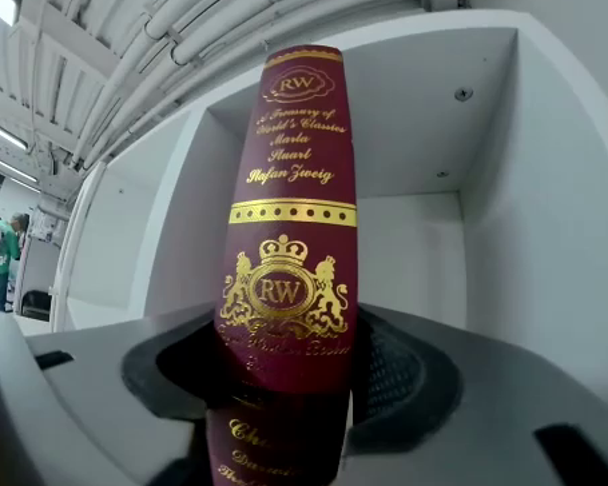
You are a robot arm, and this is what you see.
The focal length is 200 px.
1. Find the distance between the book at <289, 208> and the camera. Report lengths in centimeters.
6.9
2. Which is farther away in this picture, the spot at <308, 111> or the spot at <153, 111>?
spot at <153, 111>
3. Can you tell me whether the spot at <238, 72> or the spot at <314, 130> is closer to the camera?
spot at <314, 130>
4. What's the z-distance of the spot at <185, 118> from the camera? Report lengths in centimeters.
18.5
